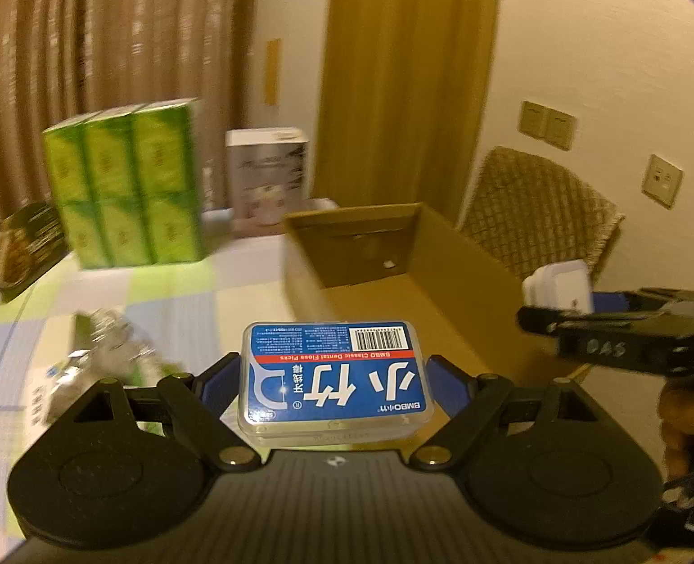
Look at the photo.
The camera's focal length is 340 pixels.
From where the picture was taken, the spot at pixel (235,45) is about 108.7 cm away.
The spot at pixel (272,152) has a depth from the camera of 52.3 cm.
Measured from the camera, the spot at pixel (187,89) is 110.4 cm away.
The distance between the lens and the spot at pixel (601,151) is 55.5 cm.
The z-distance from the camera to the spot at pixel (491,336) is 39.2 cm.
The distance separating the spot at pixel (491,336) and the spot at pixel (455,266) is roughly 10.6 cm.
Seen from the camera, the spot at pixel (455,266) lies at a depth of 43.7 cm.
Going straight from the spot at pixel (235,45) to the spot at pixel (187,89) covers 27.2 cm.
